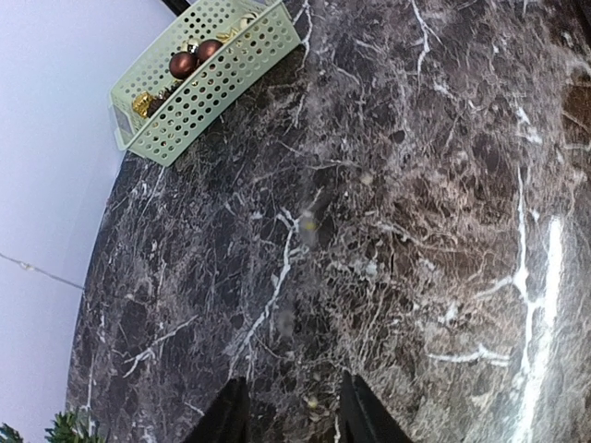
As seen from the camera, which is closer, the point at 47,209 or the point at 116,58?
the point at 47,209

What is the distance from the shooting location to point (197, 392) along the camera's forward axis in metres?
0.308

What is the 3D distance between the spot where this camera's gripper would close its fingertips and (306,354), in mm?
192

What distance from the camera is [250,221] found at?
344mm

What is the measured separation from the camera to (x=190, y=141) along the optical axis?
426 mm

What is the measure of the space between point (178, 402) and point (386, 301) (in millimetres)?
262

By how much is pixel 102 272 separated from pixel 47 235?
0.404 feet

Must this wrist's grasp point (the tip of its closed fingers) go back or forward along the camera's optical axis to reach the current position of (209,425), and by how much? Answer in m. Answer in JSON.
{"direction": "back", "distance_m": 0.030}

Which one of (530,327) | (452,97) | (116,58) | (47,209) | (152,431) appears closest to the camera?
(530,327)

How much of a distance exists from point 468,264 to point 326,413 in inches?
7.03

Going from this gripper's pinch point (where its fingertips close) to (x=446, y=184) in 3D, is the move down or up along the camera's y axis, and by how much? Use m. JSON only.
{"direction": "up", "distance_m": 0.089}

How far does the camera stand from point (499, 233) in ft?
0.746

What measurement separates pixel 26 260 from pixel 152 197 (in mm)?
257

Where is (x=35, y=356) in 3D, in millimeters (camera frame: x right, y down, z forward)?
(-448, 238, 403)

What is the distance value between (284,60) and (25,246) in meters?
0.502

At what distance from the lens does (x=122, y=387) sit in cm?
36.0

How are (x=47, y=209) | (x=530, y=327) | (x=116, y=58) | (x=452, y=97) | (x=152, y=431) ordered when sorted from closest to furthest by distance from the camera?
(x=530, y=327)
(x=452, y=97)
(x=152, y=431)
(x=47, y=209)
(x=116, y=58)

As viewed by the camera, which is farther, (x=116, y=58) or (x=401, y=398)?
(x=116, y=58)

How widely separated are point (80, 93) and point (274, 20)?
366 mm

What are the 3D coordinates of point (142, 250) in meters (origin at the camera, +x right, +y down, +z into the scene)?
(-0.204, 0.039, 0.413)

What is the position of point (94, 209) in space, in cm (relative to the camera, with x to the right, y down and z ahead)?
(-35.5, -2.3, 50.9)

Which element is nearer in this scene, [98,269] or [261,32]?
[261,32]

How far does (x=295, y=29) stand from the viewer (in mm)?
418

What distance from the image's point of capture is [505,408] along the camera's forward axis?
0.181 m

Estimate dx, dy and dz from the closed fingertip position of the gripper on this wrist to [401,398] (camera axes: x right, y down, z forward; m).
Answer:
(0.092, 0.092, 0.132)

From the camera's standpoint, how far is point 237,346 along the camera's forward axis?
305 mm

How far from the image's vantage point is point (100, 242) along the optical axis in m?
0.476
